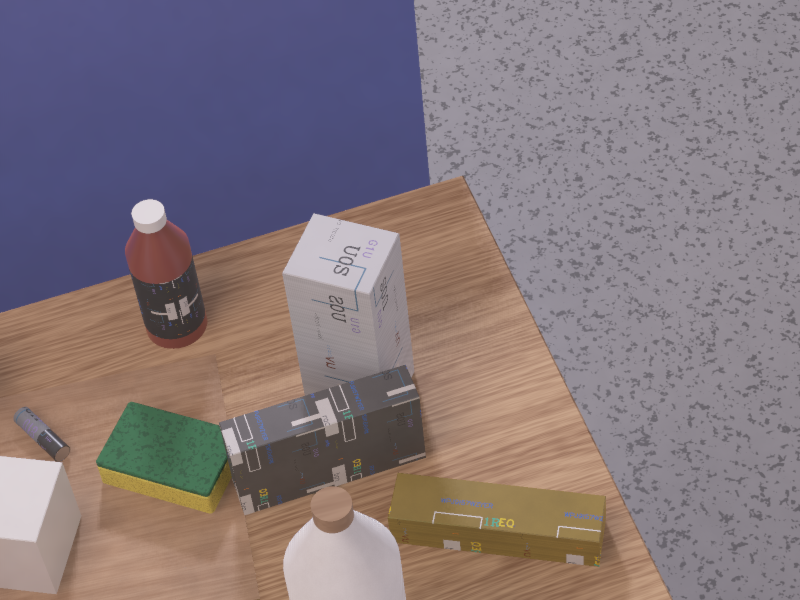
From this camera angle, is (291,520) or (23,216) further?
(23,216)

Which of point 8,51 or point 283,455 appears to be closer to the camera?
point 283,455

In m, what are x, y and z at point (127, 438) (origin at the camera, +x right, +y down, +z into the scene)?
(-0.249, 0.127, 1.820)

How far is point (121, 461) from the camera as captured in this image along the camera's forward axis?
1804 millimetres

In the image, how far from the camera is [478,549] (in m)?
1.753

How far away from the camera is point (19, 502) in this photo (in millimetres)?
1719

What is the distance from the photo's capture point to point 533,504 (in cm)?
173.7

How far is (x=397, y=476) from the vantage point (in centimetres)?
176.6

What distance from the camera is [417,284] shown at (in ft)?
6.422

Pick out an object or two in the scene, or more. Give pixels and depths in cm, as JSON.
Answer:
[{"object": "sponge", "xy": [166, 457], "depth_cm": 180.3}, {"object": "bottle", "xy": [164, 278], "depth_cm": 184.8}]

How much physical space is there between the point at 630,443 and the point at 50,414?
3.558 feet

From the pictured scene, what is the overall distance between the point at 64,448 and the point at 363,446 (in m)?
0.285

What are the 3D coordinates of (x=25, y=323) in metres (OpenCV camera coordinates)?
(-0.369, 0.023, 1.962)

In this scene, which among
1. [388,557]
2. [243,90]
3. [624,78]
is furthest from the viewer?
[624,78]

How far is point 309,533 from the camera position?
1.453 m

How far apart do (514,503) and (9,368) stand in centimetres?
52.6

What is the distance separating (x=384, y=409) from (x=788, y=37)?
66.91 inches

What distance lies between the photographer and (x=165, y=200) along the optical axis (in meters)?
2.178
